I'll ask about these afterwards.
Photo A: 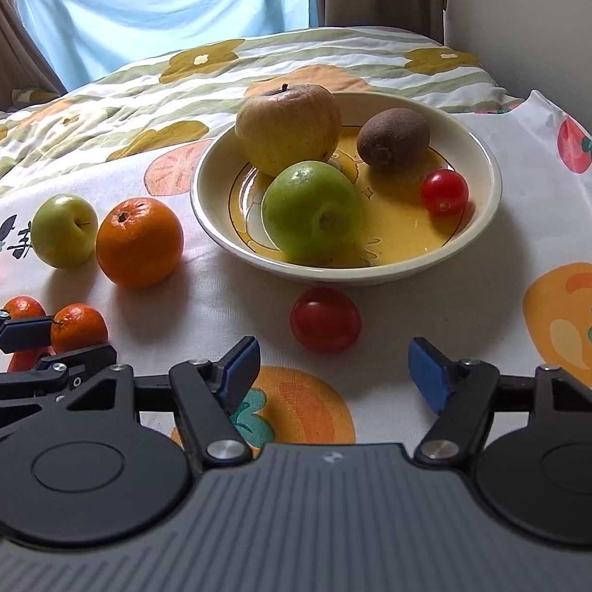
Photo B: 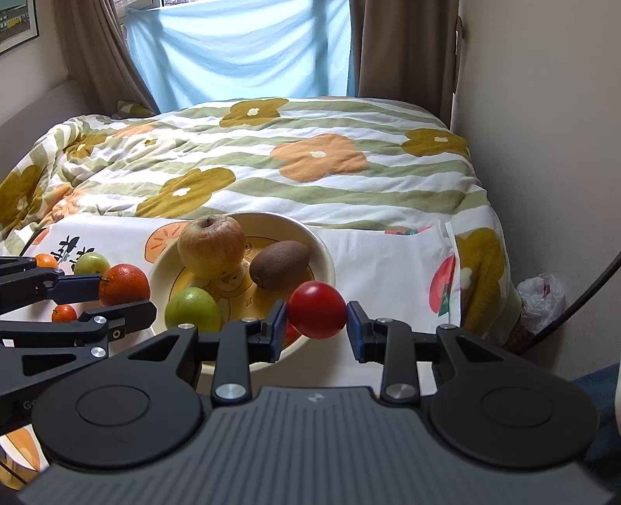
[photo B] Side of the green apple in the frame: left.
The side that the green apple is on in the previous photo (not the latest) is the left.
